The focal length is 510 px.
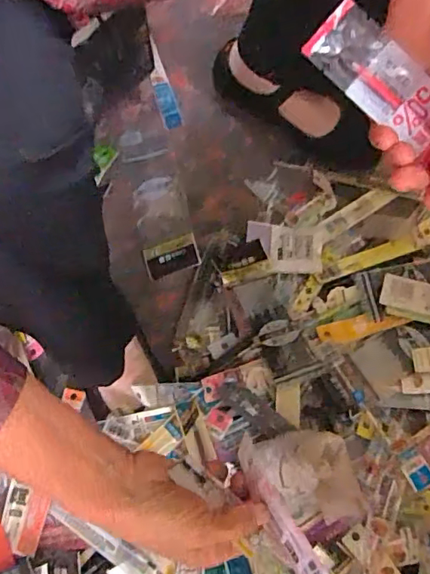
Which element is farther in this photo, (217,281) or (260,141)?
(260,141)

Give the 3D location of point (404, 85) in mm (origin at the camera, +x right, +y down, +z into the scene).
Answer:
(98, -103, 279)

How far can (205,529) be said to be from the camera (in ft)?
1.00

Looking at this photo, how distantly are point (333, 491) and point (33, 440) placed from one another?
296 millimetres

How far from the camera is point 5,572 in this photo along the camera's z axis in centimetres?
48.4

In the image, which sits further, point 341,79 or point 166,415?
point 166,415

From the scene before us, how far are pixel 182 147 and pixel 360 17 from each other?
1.355 ft

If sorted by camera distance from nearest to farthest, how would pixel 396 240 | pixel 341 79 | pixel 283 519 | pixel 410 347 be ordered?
1. pixel 341 79
2. pixel 283 519
3. pixel 410 347
4. pixel 396 240

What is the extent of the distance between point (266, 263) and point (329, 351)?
0.412 feet

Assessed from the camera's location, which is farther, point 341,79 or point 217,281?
point 217,281

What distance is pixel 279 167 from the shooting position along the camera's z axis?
66.6cm

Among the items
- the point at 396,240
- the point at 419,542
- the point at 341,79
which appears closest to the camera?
the point at 341,79

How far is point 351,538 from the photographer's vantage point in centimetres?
46.5

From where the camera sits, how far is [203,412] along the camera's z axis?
517 mm

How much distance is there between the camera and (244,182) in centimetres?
65.6

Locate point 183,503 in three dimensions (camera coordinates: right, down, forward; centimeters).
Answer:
(-2.0, 14.0, 31.5)

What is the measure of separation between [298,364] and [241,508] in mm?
243

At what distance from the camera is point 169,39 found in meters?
0.79

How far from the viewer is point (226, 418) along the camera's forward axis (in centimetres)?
51.6

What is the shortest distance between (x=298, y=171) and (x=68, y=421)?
451 mm

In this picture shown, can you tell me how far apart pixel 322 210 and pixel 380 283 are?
0.12m

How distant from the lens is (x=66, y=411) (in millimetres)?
331

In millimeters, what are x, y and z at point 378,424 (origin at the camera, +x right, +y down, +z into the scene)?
(168, 142, 512)
